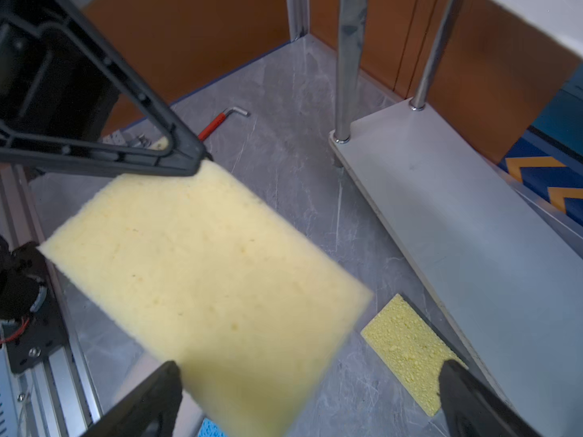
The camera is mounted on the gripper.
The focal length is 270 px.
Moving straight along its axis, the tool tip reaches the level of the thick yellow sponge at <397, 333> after 211 millimeters.
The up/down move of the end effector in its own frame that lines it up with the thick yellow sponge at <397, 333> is 210 millimeters down.
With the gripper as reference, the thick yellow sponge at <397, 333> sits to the right.
